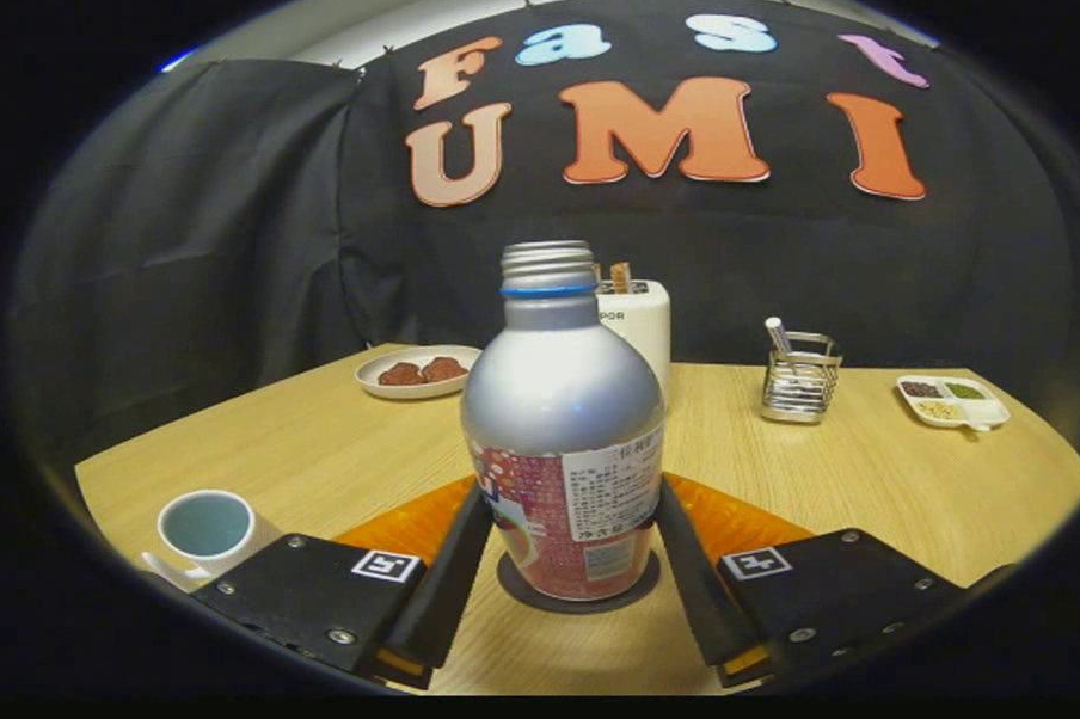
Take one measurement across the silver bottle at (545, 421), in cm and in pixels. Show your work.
Actual span ~ 5.3 cm
Edge pixels: (462, 421), (664, 421)
Apparent span = 664 - 462 = 202 px
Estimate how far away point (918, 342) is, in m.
0.48
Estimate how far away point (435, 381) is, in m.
0.48
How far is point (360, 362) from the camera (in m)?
0.62
